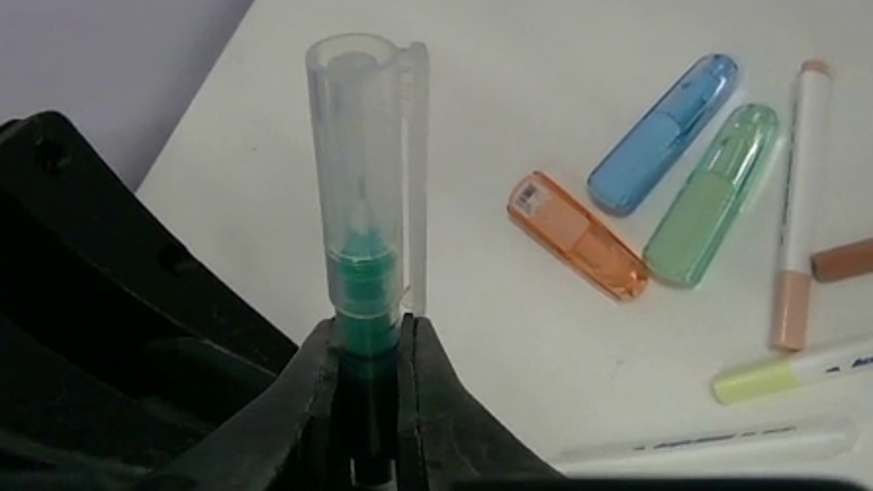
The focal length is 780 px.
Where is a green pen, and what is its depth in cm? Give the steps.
Location: (689, 233)
Endpoints: (663, 281), (763, 106)
Size in pixels = sqrt((763 - 663)**2 + (281 - 106)**2) = 202 px
Physical size ~ 8.6 cm
Distance from the camera = focal length * physical size / size in pixels = 780 * 8.6 / 202 = 33.2 cm
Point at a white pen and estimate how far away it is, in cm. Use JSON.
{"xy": [807, 151], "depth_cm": 31.4}
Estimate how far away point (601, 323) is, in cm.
35.6
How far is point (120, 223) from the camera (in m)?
0.16
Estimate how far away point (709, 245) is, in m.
0.33
